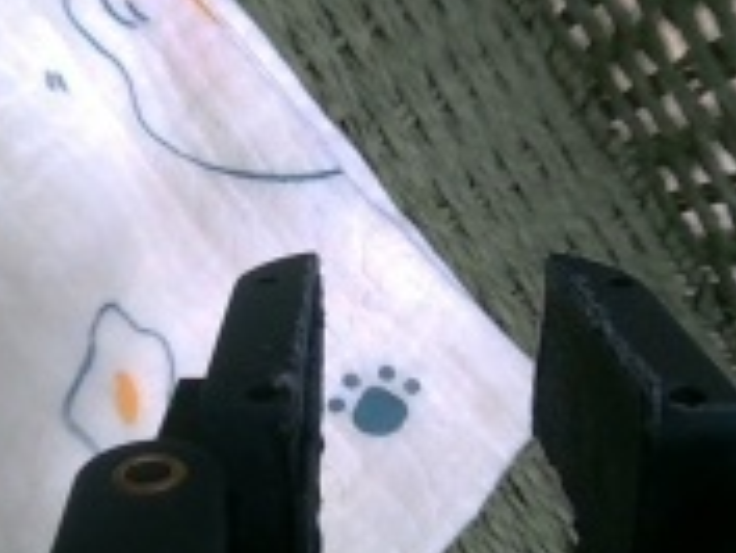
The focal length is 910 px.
What's the z-distance of the surface at x=480, y=405 from the camera?
A: 12.0cm B: 19.6cm
B
Can you tell how far the surface at x=625, y=27 is from the camera?
A: 13.8cm B: 19.8cm
B
How far away does the surface at x=509, y=160 sit from the point where this was shot?
A: 11.8cm B: 21.5cm
B
How far away does the surface at x=243, y=264 sit from the point where this was shot?
A: 36.9cm B: 157.7cm C: 17.9cm D: 76.3cm
C
